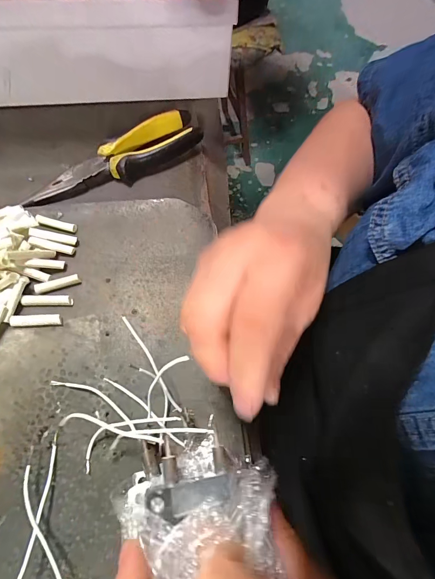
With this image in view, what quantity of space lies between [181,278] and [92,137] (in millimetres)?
207

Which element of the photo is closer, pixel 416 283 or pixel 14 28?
pixel 416 283

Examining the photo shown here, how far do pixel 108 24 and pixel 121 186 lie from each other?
0.451ft

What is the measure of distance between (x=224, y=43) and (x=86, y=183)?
0.670ft

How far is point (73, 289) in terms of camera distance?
26.6 cm

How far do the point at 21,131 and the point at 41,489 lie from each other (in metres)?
0.351

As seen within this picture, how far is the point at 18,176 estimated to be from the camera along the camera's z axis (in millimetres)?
317

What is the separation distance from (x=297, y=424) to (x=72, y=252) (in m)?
0.259

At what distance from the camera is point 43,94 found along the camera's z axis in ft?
1.116

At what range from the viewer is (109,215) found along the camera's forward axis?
29.6cm

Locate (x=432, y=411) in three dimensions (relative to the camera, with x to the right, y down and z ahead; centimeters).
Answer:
(11.0, 6.2, 15.6)

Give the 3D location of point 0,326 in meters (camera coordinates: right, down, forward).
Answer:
(-0.172, 0.029, 0.247)

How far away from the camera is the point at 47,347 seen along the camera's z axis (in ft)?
0.799

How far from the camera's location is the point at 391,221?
0.184 meters

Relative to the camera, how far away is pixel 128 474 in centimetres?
21.2

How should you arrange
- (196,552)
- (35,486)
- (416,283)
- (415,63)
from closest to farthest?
1. (196,552)
2. (416,283)
3. (35,486)
4. (415,63)

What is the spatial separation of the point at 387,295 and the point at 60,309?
24.4cm

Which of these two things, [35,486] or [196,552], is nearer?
[196,552]

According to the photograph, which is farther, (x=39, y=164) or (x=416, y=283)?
(x=39, y=164)

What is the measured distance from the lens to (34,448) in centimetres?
21.5

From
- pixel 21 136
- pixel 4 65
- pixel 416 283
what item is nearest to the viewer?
pixel 416 283

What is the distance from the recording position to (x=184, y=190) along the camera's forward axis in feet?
1.021

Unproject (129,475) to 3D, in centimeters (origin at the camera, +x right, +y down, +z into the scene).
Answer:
(-6.0, 12.8, 21.2)
